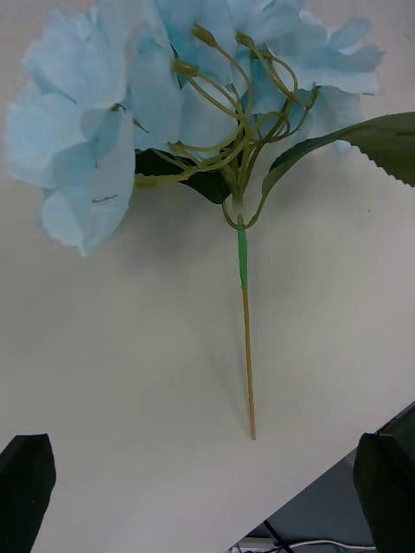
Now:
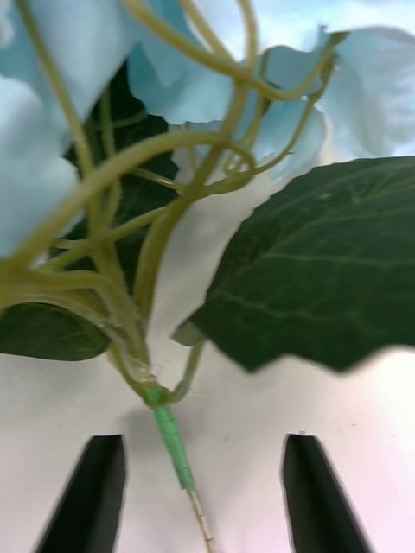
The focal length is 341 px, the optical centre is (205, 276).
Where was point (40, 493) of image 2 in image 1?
[153, 312]
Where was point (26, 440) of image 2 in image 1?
[152, 278]
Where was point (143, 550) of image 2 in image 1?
[201, 360]
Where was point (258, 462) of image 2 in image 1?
[268, 311]
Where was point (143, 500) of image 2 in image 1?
[205, 326]
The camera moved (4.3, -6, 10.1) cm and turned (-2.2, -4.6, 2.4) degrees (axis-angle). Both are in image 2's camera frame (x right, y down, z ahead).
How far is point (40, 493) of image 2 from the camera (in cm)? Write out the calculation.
In image 1: (153, 312)
Lens distortion: too large to triangulate
Depth ≈ 11.5 cm
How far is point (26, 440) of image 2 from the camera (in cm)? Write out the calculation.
In image 1: (152, 278)
Lens distortion: small
With the camera's turn undone = (152, 278) rotated by (2.2, 4.6, -2.4) degrees = (180, 267)
Disparity in y = 267 - 440 = -173 px
Pixels from centre = 267 - 276 = -9 px
Depth = (focal length × move down - pixels from centre × move ahead) / disparity = (341 × (-6) - (-9) × 10.1) / (-173) = (-2046 - (-90.9)) / (-173) = -1955.1 / (-173) = 11.3 cm
